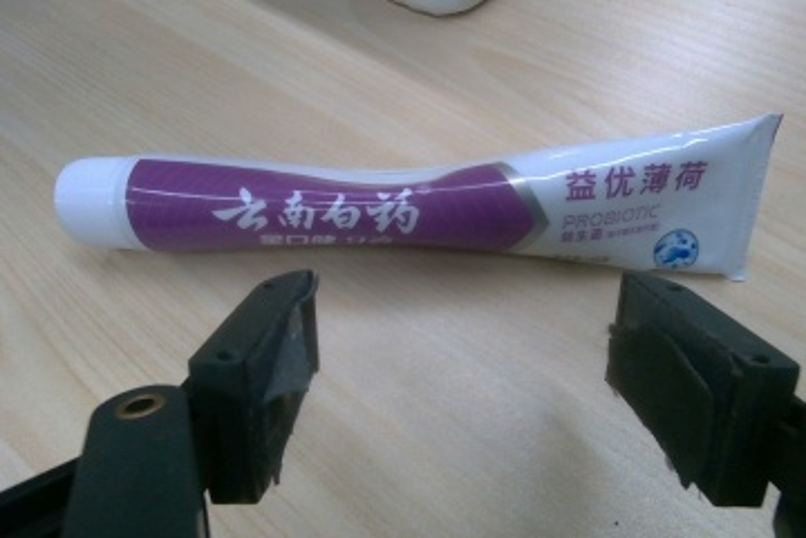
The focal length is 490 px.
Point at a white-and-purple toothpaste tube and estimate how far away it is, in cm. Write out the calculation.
Location: (643, 202)
Edge pixels: (76, 239), (758, 196)
Span in pixels = sqrt((758 - 76)**2 + (239 - 196)**2) = 683 px
Real span ~ 19.1 cm
Distance from the camera = focal length * real span / span in pixels = 490 * 19.1 / 683 = 13.7 cm
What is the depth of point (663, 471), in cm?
11.8
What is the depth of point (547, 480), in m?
0.12
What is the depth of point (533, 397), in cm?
12.8
